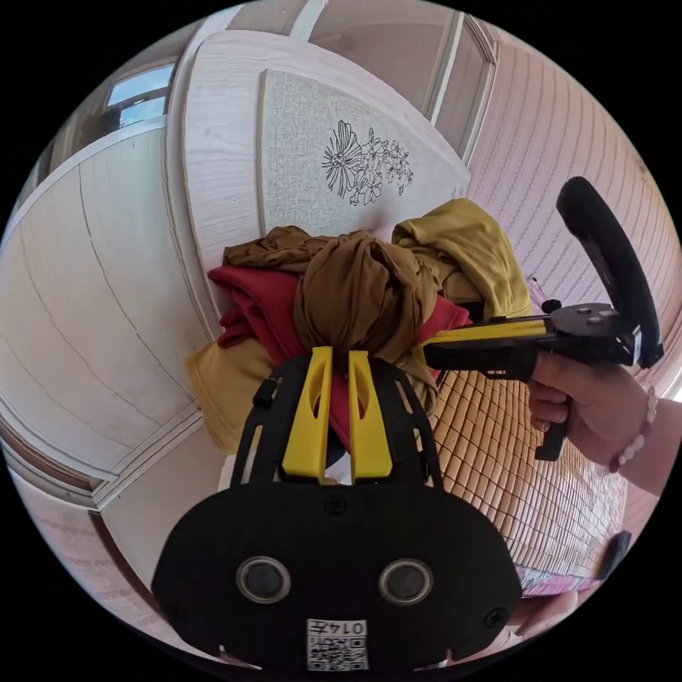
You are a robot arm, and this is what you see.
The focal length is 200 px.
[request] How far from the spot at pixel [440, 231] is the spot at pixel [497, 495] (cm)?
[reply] ~57.8 cm.
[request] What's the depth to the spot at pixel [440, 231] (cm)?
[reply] ~38.8 cm.
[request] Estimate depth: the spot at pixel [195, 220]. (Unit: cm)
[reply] ~22.1 cm.
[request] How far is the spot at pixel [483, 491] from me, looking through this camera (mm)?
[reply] ~261 mm.
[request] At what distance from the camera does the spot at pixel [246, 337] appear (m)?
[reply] ~0.260 m.
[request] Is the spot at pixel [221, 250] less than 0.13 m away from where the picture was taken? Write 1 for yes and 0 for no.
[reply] 0
